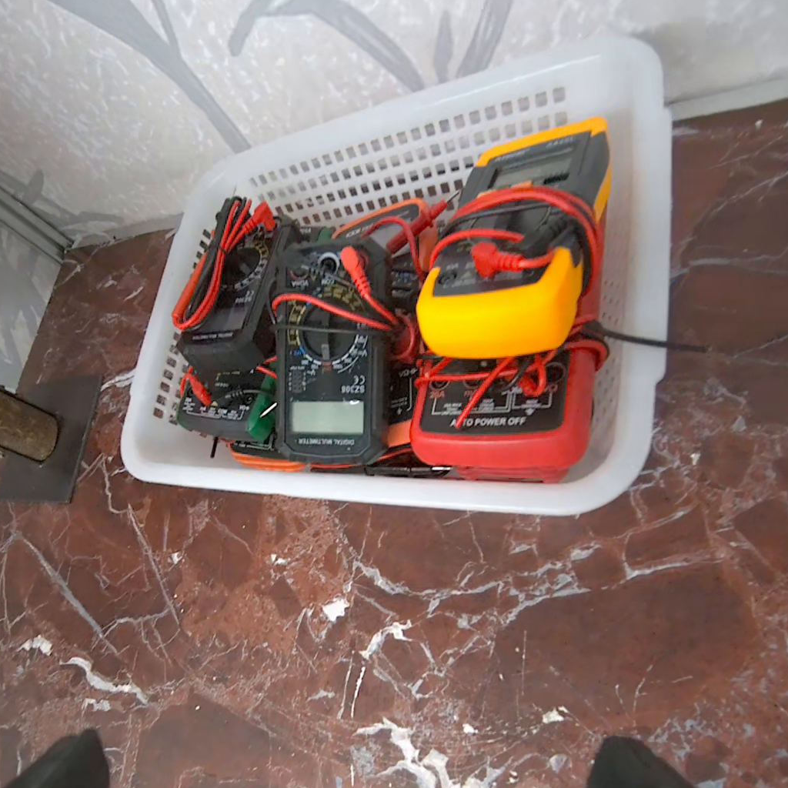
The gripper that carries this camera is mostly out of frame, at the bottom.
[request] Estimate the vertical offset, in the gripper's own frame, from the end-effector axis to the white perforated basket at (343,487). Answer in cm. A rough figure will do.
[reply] It's 5 cm down in the gripper's frame.
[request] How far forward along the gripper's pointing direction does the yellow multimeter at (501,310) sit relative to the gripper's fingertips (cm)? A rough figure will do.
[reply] The yellow multimeter at (501,310) is 15 cm ahead.
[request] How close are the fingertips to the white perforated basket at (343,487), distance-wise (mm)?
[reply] 201 mm from the fingertips.
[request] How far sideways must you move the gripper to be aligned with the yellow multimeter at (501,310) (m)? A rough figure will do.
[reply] 0.06 m to the right, approximately.
